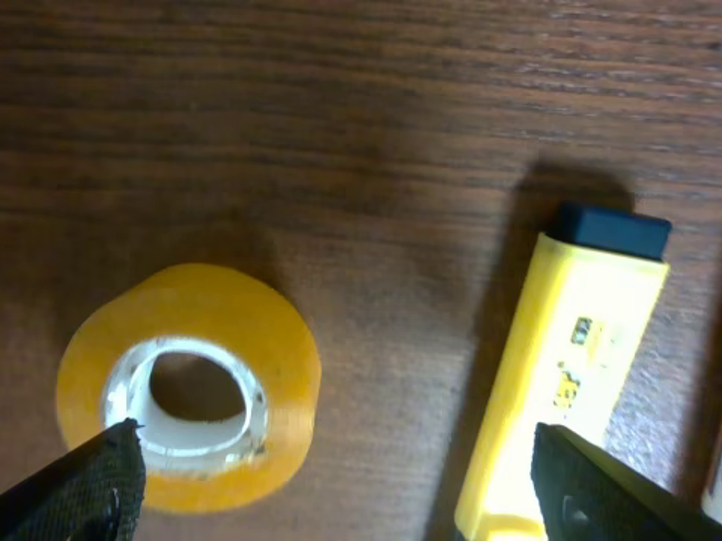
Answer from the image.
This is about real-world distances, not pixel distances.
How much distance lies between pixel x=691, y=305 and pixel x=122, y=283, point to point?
13.4 cm
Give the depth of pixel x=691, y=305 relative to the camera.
11.6 cm
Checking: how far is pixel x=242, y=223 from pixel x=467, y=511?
8.8 cm
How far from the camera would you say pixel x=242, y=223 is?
11.0 cm
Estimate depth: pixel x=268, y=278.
11.3 cm
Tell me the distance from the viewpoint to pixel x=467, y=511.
12.0 cm
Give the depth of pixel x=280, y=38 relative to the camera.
10.0 cm
